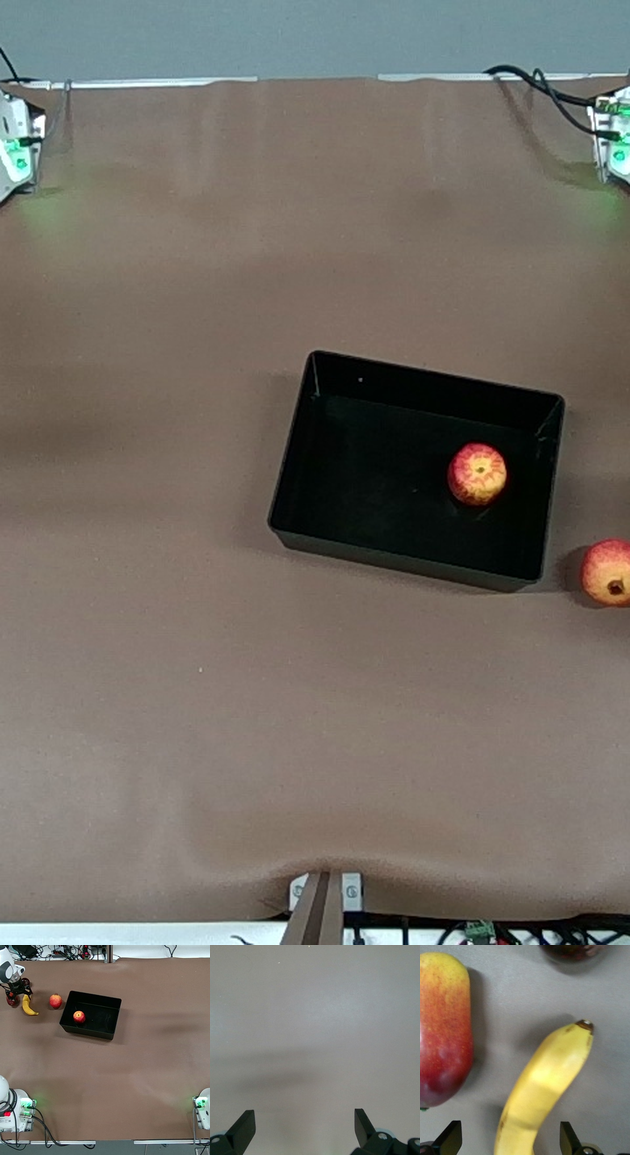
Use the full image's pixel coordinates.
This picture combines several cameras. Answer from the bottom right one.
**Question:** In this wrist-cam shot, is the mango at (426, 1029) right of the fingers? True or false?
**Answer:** False.

